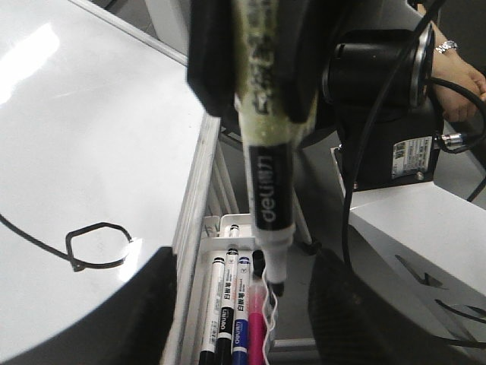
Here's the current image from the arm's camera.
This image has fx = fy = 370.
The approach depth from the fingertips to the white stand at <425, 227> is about 24.3 cm.
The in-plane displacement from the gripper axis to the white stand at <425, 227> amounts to 19.1 cm right and 12.3 cm down.
